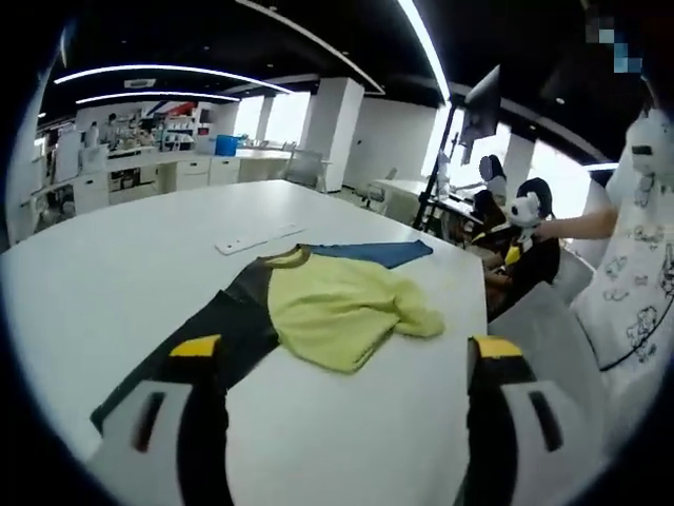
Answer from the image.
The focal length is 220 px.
**Question:** How far does the point at 414,306 sit from the point at 434,239 (centimeters)?
**Answer:** roughly 60.1 cm

**Question:** quick check: the point at 434,239 or the point at 252,235 closer to cam?
**Answer:** the point at 252,235

**Question:** How far is the point at 252,235 located from the point at 218,161 (centimeters)?
**Answer:** roughly 210.3 cm

